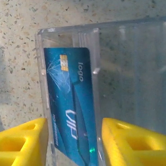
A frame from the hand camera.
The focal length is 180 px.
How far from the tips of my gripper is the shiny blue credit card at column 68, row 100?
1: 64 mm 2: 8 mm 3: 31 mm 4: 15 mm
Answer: 3
